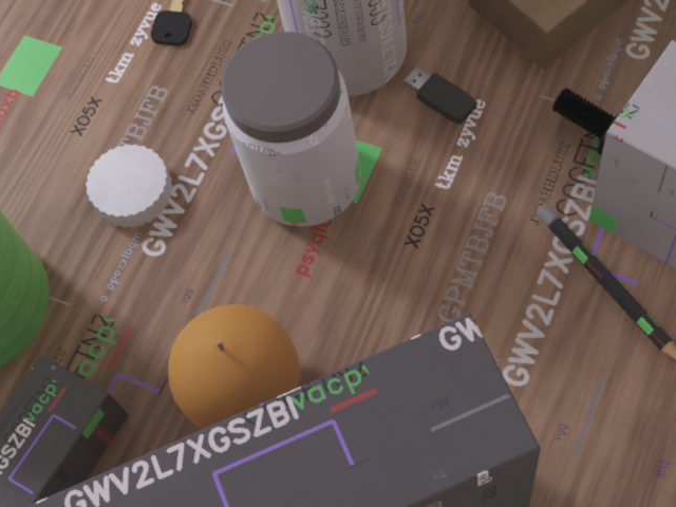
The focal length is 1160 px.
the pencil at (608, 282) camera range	62.3 centimeters
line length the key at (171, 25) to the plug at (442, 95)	18.1 centimeters
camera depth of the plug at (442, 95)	68.5 centimeters
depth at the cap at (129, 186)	67.3 centimeters
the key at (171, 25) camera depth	73.3 centimeters
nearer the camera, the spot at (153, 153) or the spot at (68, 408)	the spot at (68, 408)
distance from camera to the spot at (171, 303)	65.5 centimeters
